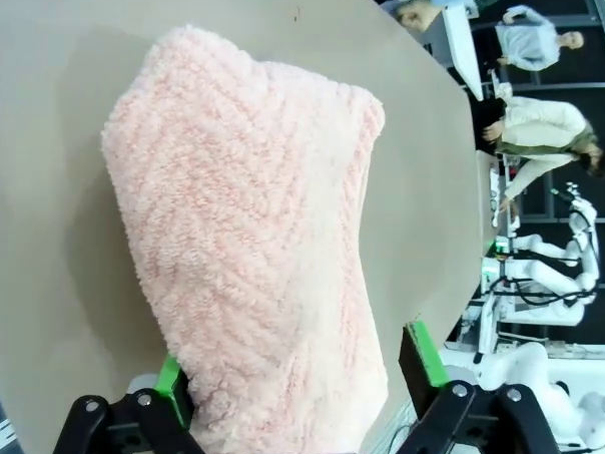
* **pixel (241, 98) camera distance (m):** 0.110
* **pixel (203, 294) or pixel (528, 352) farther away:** pixel (528, 352)
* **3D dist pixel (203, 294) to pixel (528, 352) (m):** 1.103
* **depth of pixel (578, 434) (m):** 0.721
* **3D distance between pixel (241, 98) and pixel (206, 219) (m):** 0.040
